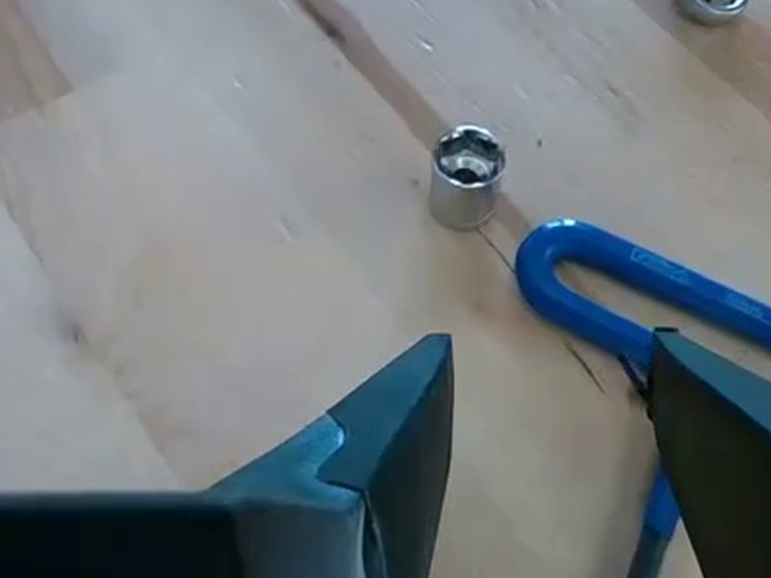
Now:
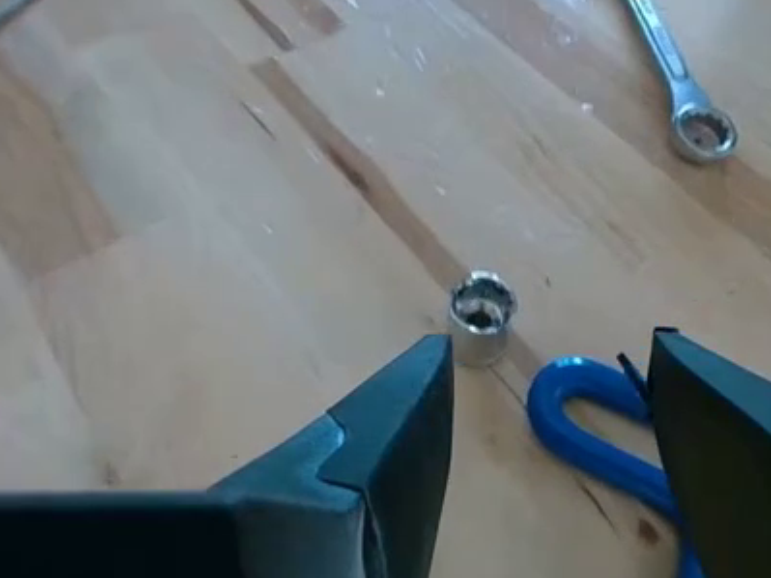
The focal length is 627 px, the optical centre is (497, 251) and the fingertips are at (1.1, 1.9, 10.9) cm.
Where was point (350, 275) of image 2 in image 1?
[327, 133]
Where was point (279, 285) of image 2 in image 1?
[250, 142]
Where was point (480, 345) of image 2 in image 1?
[465, 203]
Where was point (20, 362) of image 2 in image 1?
out of view
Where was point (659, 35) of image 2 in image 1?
out of view
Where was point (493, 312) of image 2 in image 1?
[480, 168]
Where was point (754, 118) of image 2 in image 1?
out of view
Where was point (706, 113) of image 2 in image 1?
out of view
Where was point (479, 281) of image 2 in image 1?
[466, 134]
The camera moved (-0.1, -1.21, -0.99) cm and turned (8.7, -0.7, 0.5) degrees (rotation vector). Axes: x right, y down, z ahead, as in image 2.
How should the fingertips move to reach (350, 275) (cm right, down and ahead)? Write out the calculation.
Same point in image 1: (327, 133)
Lens distortion: small
With the camera's turn undone = (327, 133) rotated by (-8.7, 0.7, -0.5) degrees = (337, 231)
Parallax in y = 231 - 275 = -44 px
Pixels from centre = 231 - 251 = -20 px
Depth = (focal length * move down - pixels from centre * move ahead) / parallax = (627 * (-1.21) - (-20) * (-0.99)) / (-44) = (-758.67 - 19.8) / (-44) = -778.47 / (-44) = 17.7 cm
Right of the camera = (x - centre x) * depth / focal length = (350 - 497) * 17.7 / 627 = -4.1 cm
Down from the camera = (y - centre y) * depth / focal length = (275 - 251) * 17.7 / 627 = 0.7 cm
Offset = (right, down, depth) - fingertips = (-4.1, 0.7, 17.7) - (1.1, 1.9, 10.9) = (-5.2, -1.2, 6.8) cm
Is that point where the fingertips would close? no
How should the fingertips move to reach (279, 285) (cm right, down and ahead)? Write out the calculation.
Same point in image 1: (250, 142)
Lens distortion: small
With the camera's turn undone = (250, 142) rotated by (-8.7, 0.7, -0.5) degrees = (262, 241)
Parallax in y = 241 - 285 = -44 px
Pixels from centre = 241 - 251 = -10 px
Depth = (focal length * move down - pixels from centre * move ahead) / parallax = (627 * (-1.21) - (-10) * (-0.99)) / (-44) = (-758.67 - 9.9) / (-44) = -768.57 / (-44) = 17.5 cm
Right of the camera = (x - centre x) * depth / focal length = (279 - 497) * 17.5 / 627 = -6.1 cm
Down from the camera = (y - centre y) * depth / focal length = (285 - 251) * 17.5 / 627 = 0.9 cm
Offset = (right, down, depth) - fingertips = (-6.1, 0.9, 17.5) - (1.1, 1.9, 10.9) = (-7.2, -1.0, 6.6) cm
Is that point where the fingertips would close? no
